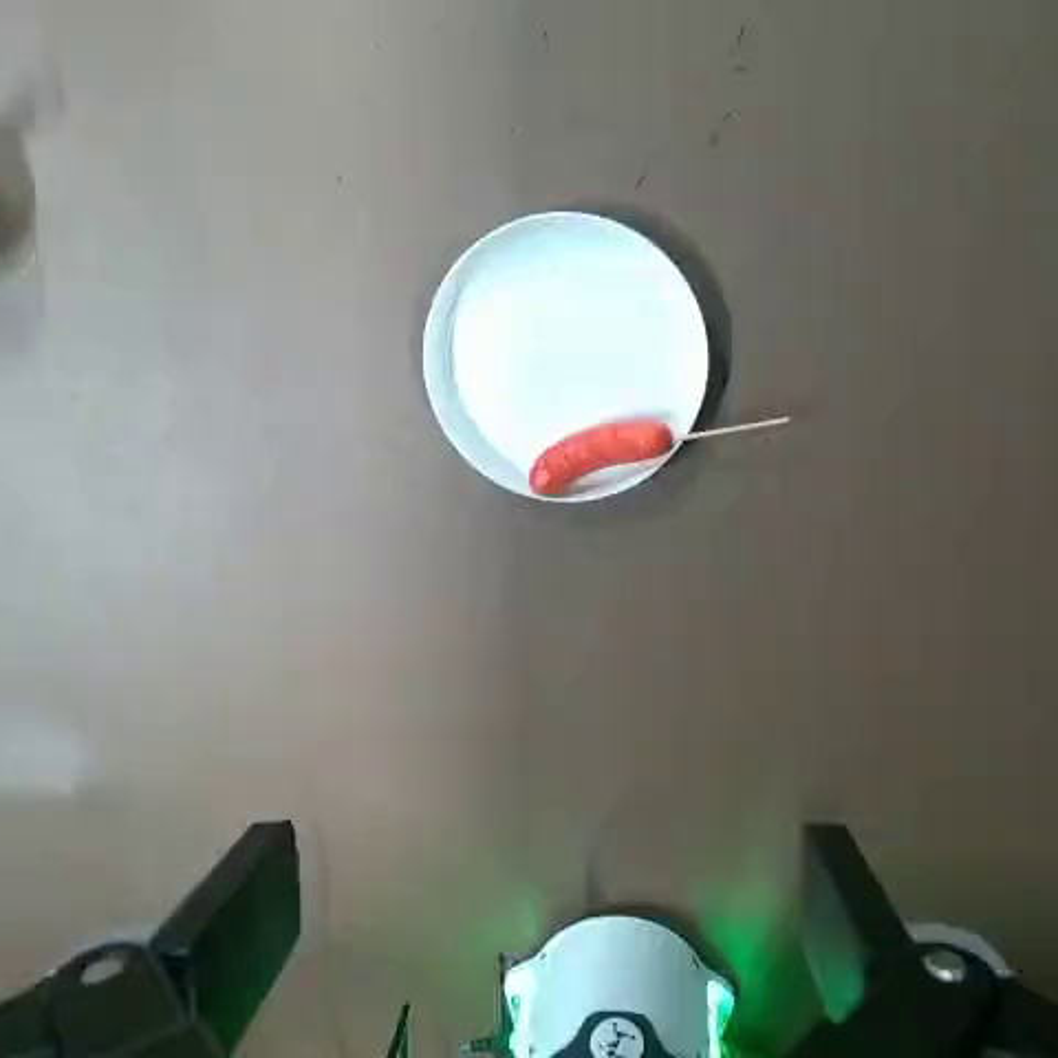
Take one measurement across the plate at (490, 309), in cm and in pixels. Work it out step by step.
Physical size ≈ 18.4 cm
Edges: (555, 212), (576, 500)
Apparent size = √((576 − 555)² + (500 − 212)²) = 289 px
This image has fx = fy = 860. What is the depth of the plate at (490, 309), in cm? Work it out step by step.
Distance = focal length × physical size / apparent size = 860 × 18.4 / 289 = 54.8 cm
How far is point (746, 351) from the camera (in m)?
0.560
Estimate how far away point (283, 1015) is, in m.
0.730
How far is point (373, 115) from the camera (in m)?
0.530
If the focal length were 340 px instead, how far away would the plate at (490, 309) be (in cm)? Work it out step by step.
Distance = focal length × physical size / apparent size = 340 × 18.4 / 289 = 21.6 cm
